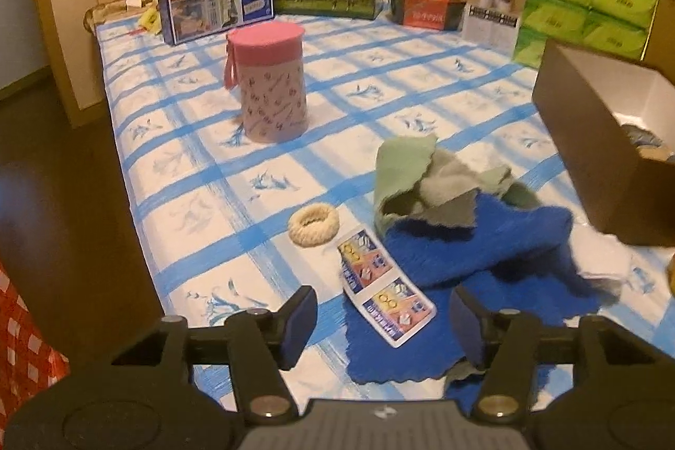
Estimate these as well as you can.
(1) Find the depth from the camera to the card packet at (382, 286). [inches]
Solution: 12.4 in.
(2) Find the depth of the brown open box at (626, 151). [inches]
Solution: 13.2 in.
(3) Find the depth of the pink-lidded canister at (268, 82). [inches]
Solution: 16.8 in.
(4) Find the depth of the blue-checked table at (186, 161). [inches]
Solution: 17.3 in.
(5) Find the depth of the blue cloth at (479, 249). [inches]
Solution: 12.7 in.
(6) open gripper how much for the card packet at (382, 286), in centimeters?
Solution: 5.0 cm.
